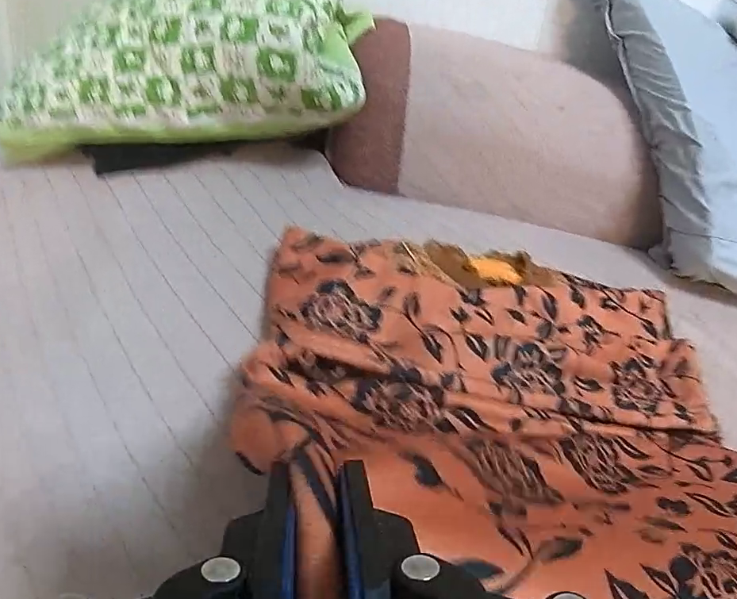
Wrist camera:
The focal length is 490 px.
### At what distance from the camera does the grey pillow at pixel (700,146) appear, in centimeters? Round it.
That's 55 centimeters.

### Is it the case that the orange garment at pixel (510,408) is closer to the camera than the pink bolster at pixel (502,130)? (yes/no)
yes

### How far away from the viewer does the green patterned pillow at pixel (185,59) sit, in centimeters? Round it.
It's roughly 49 centimeters from the lens.

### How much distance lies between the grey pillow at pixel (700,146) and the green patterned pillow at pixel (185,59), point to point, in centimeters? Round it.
68 centimeters

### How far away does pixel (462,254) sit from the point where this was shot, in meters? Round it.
About 0.51 meters from the camera.

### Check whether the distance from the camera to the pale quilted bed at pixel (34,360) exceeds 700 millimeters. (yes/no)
no

